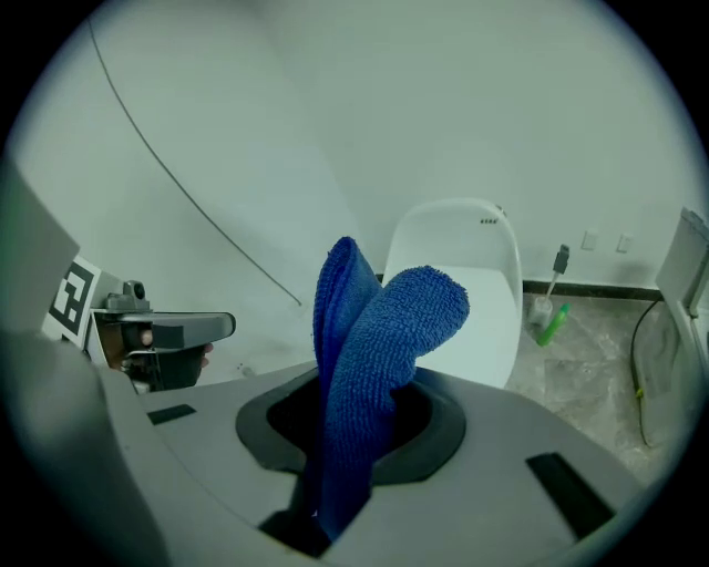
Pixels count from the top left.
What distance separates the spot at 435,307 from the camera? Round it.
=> Its depth is about 3 inches.
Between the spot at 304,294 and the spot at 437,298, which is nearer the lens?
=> It looks like the spot at 437,298 is nearer.
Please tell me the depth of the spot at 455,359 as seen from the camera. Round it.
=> 13 inches, roughly.
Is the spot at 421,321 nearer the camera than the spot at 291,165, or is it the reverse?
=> That would be the spot at 421,321.
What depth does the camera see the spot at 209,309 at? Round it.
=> It's 17 inches away.
